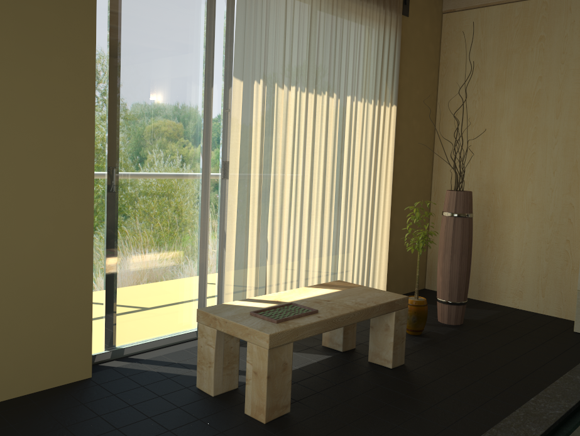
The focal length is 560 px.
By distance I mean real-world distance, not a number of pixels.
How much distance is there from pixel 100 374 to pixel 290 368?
1064 mm

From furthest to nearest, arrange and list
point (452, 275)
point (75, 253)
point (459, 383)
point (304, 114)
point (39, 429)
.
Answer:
point (452, 275) → point (304, 114) → point (459, 383) → point (75, 253) → point (39, 429)

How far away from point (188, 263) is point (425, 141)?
8.47 feet

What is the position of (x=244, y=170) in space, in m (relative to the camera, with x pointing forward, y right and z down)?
(3.42, -0.28, -0.29)

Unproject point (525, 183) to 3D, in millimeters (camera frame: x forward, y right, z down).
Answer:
(4538, 1916, -282)

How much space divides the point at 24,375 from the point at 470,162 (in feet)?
12.5

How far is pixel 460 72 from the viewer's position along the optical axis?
4.88 m

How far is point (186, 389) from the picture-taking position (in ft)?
9.09

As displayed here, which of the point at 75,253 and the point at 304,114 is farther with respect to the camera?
the point at 304,114

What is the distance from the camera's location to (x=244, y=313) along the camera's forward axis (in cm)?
271

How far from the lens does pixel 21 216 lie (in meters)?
2.53

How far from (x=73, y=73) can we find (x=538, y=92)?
3.52 metres

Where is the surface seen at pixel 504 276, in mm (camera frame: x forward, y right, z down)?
(4701, 1804, 490)

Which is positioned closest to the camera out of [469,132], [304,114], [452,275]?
[304,114]

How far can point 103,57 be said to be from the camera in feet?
9.52

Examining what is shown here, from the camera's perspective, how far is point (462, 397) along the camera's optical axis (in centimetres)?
283

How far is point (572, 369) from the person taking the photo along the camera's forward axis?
10.0ft

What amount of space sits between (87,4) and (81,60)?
27 centimetres

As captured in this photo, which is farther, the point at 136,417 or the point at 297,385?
the point at 297,385

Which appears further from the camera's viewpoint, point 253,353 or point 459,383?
point 459,383

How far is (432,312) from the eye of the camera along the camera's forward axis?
4409 millimetres

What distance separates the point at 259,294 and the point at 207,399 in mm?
1035

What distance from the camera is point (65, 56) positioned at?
8.49 feet
